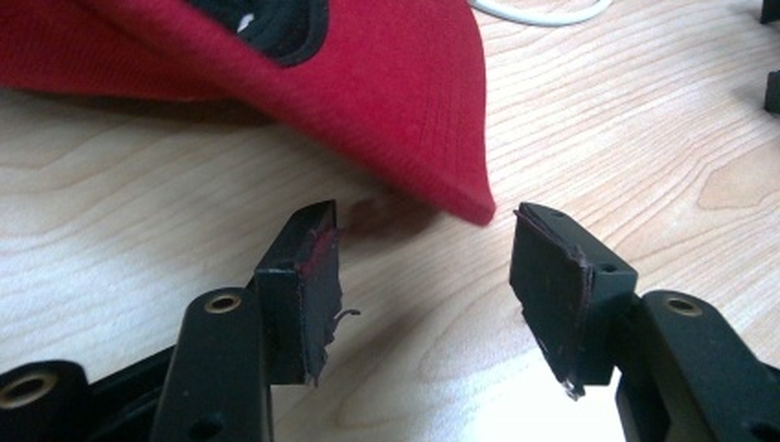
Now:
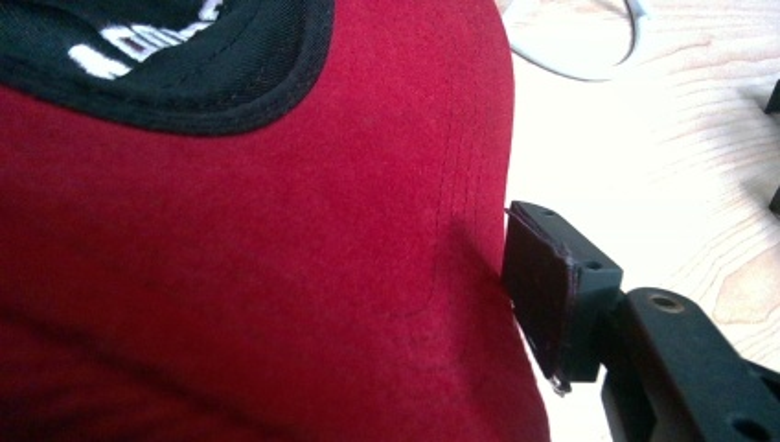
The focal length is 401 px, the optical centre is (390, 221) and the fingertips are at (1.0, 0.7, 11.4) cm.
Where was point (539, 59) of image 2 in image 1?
[511, 14]
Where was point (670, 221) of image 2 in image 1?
[651, 130]
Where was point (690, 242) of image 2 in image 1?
[673, 145]
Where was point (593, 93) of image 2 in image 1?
[567, 34]
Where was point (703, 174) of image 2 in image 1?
[687, 87]
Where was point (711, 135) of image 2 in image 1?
[696, 52]
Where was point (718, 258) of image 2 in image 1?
[703, 157]
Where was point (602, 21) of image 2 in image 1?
out of view
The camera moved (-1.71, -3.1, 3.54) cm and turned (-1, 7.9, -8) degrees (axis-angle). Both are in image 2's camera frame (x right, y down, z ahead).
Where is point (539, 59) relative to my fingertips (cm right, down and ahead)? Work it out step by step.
In image 1: (511, 14)
Lens distortion: small
Corrected for the turn = (511, 14) rotated by (1, -7.9, 8) degrees = (481, 27)
Parallax in x = 481 - 539 = -58 px
Pixels from centre = 481 - 390 = 91 px
Depth = (focal length × move right - pixels from centre × move ahead) / parallax = (401 × (-1.71) - 91 × 3.54) / (-58) = (-685.71 - 322.14) / (-58) = -1007.85 / (-58) = 17.4 cm
Right of the camera = (x - centre x) × depth / focal length = (539 - 390) × 17.4 / 401 = 6.5 cm
Down from the camera = (y - centre y) × depth / focal length = (59 - 221) × 17.4 / 401 = -7.0 cm
From the fingertips = (right, down, depth) - fingertips = (6.5, -7.0, 17.4) - (1.0, 0.7, 11.4) = (5.5, -7.7, 6.0) cm
Is that point where the fingertips would close? no
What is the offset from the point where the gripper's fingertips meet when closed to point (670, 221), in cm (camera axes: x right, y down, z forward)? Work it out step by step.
In image 1: (651, 130)
Lens distortion: small
Corrected for the turn = (651, 130) rotated by (1, -7.9, 8) degrees = (589, 161)
Parallax in x = 589 - 670 = -81 px
Pixels from centre = 589 - 390 = 199 px
Depth = (focal length × move right - pixels from centre × move ahead) / parallax = (401 × (-1.71) - 199 × 3.54) / (-81) = (-685.71 - 704.46) / (-81) = -1390.17 / (-81) = 17.2 cm
Right of the camera ≈ 12.2 cm
Down from the camera ≈ 0.0 cm
From the fingertips = (right, down, depth) - fingertips = (12.2, 0.0, 17.2) - (1.0, 0.7, 11.4) = (11.2, -0.7, 5.8) cm
Is that point where the fingertips would close? no
